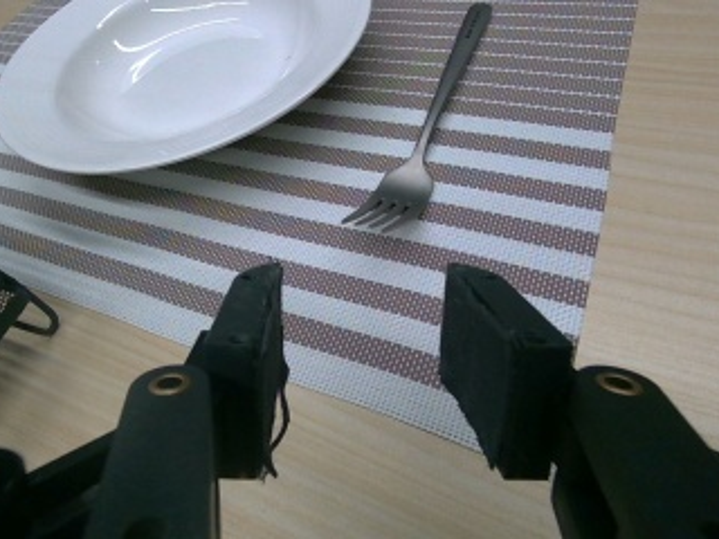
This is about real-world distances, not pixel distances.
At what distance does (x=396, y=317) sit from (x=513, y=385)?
112 millimetres

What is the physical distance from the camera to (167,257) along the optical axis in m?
0.214

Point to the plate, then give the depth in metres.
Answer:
[183, 72], 0.286 metres

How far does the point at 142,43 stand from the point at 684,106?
0.985 feet

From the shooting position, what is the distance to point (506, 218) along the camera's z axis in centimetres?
20.3

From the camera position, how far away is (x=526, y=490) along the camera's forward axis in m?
0.147

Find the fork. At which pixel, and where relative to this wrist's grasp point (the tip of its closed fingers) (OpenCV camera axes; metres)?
[430, 124], offset (0.033, -0.074, 0.118)

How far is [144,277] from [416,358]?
12.4 cm

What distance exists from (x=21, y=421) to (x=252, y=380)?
162 millimetres

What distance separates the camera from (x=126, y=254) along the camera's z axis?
0.219 m

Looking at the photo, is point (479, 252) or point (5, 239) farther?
point (5, 239)

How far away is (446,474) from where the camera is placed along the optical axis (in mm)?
152

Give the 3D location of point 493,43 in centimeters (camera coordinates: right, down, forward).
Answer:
(7.1, -12.2, 26.8)

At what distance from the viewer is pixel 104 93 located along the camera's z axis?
10.98 inches

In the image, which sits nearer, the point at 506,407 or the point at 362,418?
the point at 506,407

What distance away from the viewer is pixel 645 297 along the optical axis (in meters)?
0.177

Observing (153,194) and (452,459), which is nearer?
(452,459)

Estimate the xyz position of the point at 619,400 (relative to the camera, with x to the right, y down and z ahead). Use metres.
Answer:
(0.034, 0.017, 0.067)

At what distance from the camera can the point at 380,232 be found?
0.205 meters
